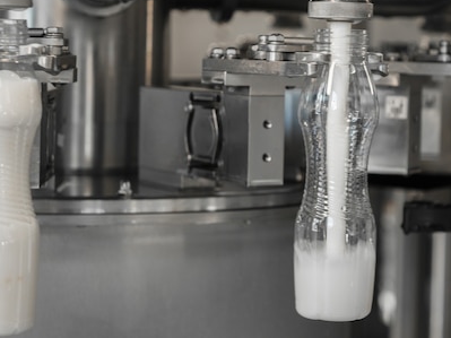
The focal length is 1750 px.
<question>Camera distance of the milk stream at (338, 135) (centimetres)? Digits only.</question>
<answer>114.9</answer>
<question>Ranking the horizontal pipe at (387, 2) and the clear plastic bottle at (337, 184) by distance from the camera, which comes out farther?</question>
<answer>horizontal pipe</answer>
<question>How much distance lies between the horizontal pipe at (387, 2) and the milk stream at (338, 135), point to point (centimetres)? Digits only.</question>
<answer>60.6</answer>
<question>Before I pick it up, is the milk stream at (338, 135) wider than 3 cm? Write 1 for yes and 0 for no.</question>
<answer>0</answer>
